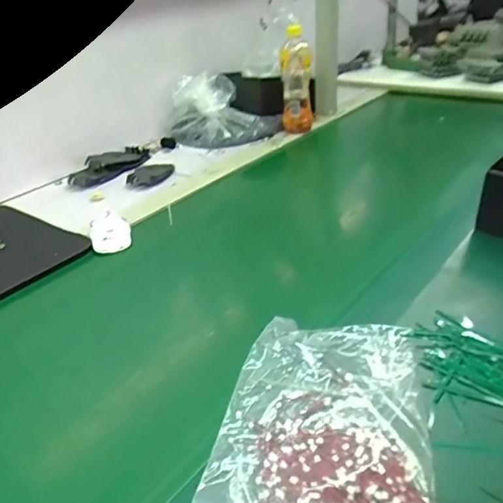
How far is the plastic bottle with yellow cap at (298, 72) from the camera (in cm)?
108.6
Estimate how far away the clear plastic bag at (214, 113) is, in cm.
111.2
